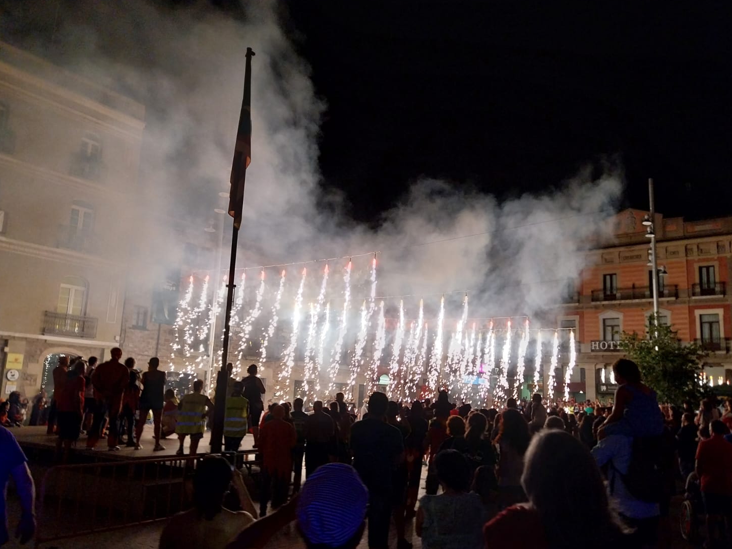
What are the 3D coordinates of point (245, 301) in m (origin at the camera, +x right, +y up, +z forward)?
(-6.39, -1.44, 29.51)

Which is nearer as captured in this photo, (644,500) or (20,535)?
(20,535)

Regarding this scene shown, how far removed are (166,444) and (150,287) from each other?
13.8 m

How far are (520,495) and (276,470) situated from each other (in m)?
4.55

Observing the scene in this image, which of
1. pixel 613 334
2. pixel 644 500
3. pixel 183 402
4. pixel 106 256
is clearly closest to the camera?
pixel 644 500

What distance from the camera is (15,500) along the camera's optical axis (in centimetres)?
878

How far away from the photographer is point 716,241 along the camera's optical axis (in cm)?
3047

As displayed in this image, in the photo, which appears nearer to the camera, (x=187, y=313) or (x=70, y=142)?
(x=70, y=142)

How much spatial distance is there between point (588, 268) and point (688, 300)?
600cm

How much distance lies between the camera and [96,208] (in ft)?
73.0

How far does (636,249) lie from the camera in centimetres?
3338

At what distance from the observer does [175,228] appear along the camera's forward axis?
24165 millimetres

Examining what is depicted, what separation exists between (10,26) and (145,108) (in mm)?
5372

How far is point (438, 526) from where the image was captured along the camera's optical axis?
328cm

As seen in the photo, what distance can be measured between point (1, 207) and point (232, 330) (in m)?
12.0

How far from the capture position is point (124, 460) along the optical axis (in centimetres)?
795

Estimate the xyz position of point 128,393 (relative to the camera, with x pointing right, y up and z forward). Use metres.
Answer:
(-4.26, -2.15, 10.01)

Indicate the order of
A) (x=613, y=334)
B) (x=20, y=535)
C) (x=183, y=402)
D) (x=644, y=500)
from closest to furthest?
(x=20, y=535)
(x=644, y=500)
(x=183, y=402)
(x=613, y=334)

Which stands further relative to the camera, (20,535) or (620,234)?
(620,234)

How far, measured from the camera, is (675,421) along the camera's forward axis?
47.9ft

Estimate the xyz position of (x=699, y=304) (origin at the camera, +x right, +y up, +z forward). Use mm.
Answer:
(18505, -1653, 30860)

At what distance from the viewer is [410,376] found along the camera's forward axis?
39836mm

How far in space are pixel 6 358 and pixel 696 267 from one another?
33.2m
